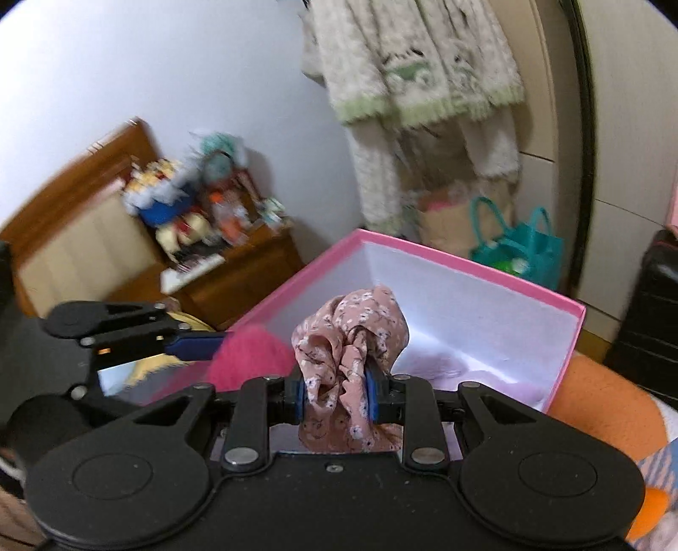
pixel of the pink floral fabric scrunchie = (352, 335)
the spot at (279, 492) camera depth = 46 millimeters
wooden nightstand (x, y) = (237, 276)
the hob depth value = No hob in view
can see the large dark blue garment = No
